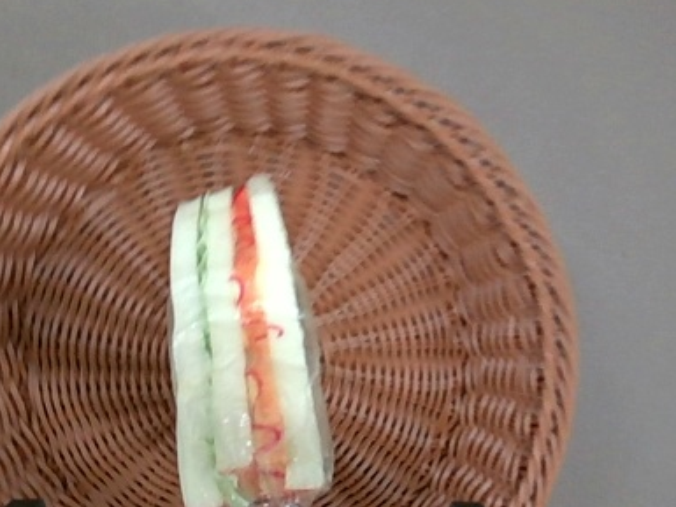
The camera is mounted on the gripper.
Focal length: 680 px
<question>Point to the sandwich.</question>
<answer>(248,365)</answer>
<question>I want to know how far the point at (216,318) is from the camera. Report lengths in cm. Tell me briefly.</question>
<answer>Somewhere near 23.8 cm.</answer>
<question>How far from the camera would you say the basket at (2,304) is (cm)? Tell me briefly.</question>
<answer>About 31.0 cm.</answer>
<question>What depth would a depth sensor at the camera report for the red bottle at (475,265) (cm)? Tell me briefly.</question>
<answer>I don't see the red bottle anywhere in the frame.</answer>
